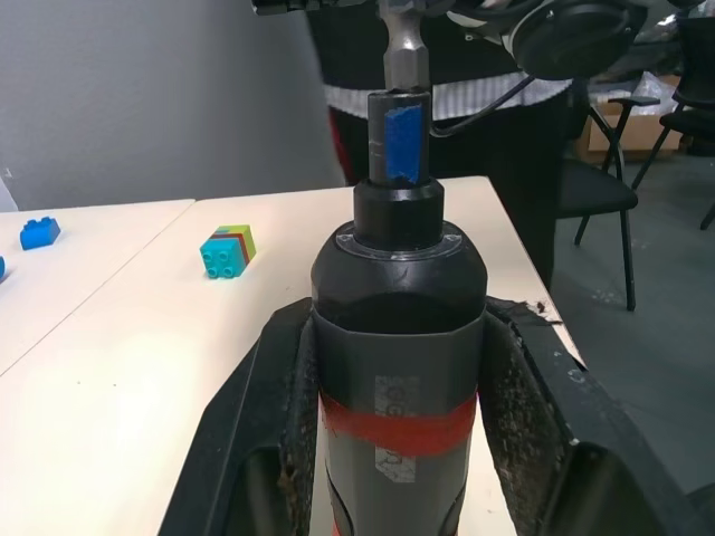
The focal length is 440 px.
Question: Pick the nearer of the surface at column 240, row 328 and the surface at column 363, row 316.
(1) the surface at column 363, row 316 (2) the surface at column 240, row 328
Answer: (1) the surface at column 363, row 316

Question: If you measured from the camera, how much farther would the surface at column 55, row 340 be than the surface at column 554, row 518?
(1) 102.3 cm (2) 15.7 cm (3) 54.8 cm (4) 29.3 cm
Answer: (4) 29.3 cm

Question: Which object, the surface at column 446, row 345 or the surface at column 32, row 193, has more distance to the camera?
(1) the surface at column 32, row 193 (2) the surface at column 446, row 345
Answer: (1) the surface at column 32, row 193

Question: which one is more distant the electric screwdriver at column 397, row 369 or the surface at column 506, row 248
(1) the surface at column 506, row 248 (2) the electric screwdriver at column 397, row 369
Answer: (1) the surface at column 506, row 248

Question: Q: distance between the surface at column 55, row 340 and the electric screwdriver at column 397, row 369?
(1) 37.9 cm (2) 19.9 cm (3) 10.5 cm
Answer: (1) 37.9 cm

